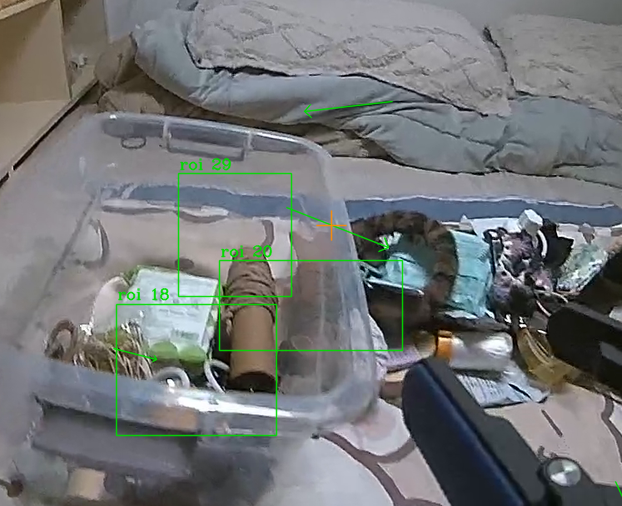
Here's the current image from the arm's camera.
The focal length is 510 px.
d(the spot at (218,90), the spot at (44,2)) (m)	0.45
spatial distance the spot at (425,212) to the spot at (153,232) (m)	0.43
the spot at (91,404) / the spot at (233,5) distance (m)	0.97
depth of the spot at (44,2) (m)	0.90
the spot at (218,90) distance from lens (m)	0.92
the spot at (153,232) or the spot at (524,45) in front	spot at (153,232)
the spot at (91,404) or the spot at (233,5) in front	spot at (91,404)
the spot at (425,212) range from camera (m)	0.82
